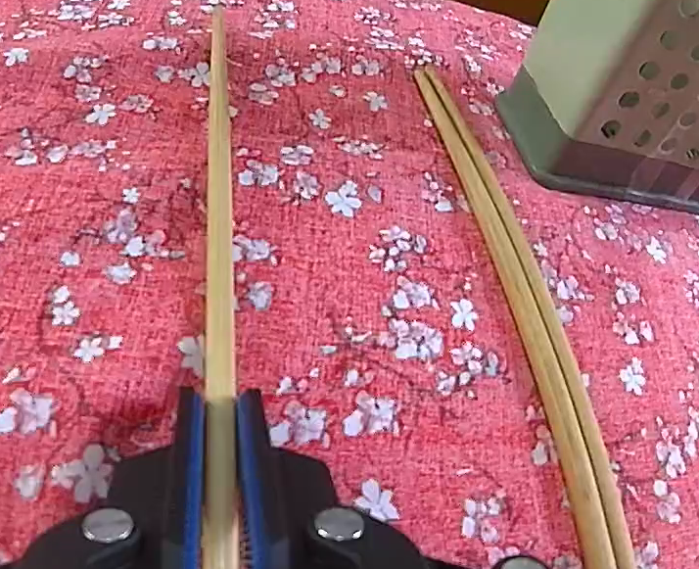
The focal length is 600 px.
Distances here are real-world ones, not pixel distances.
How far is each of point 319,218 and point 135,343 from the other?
6.7 cm

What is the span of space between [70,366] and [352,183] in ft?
0.34

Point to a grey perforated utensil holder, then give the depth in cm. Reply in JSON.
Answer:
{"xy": [678, 65], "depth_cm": 18.3}

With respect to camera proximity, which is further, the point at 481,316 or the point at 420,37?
the point at 420,37

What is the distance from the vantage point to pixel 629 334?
0.605 feet

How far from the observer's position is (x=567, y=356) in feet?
0.54

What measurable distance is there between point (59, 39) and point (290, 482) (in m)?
0.18

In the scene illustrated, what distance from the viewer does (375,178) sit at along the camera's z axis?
0.19m

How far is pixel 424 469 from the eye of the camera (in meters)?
0.14

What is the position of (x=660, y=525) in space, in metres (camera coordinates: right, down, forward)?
(0.091, 0.066, 0.144)

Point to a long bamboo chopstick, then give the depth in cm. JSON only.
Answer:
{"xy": [219, 212], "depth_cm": 15.3}

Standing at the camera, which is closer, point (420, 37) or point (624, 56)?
point (624, 56)

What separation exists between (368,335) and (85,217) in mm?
81

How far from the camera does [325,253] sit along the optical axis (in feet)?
0.54

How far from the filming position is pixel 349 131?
0.666ft

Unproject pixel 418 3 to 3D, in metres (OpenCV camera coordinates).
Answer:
(0.042, -0.145, 0.292)

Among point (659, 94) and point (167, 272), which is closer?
point (167, 272)

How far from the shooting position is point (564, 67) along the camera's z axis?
20.6cm

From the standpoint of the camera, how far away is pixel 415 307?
164 mm
